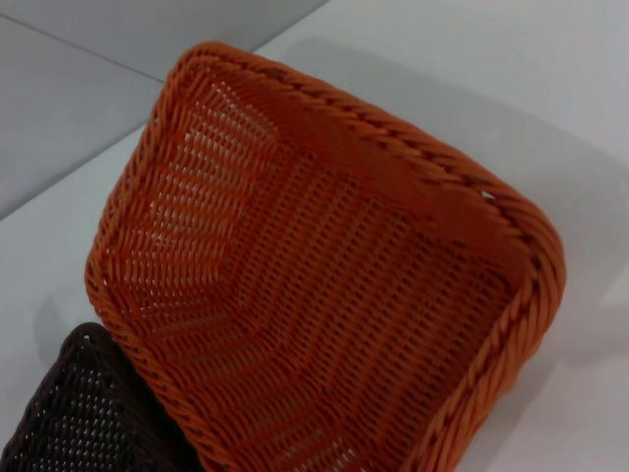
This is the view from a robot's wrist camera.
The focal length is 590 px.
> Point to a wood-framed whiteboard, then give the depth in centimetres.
This image doesn't seem to have a wood-framed whiteboard in it.
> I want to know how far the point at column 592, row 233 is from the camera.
35.4 cm.
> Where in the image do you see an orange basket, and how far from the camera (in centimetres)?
column 324, row 285, 42.6 cm
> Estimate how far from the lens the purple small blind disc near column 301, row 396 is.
This image doesn't seem to have a purple small blind disc in it.
